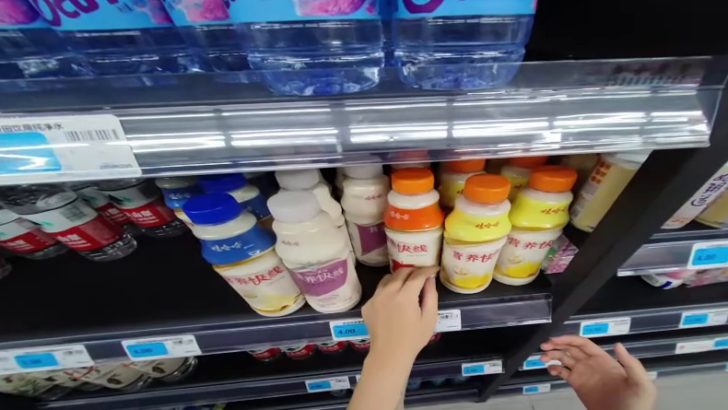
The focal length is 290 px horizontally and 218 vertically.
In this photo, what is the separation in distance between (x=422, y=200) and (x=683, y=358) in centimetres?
117.2

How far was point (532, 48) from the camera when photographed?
0.297m

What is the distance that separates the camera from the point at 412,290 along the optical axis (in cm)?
29.7

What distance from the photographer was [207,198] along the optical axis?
0.886 ft

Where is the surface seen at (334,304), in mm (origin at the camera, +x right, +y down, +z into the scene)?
(-34, 152, 329)

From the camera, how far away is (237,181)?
328 millimetres

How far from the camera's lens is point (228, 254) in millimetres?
285

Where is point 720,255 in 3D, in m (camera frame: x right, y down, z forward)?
(0.363, 0.065, 0.244)

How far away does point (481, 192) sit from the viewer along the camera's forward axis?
252 millimetres

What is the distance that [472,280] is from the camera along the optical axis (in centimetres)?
32.1

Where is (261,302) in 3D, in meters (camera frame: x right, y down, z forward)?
(-0.112, 0.143, 0.326)

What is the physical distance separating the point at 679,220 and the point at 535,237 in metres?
0.140

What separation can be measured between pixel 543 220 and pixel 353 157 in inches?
8.71

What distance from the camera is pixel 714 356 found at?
0.695 m

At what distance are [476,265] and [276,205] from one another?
214 millimetres

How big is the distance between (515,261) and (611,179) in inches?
5.83

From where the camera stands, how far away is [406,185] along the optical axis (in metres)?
0.276
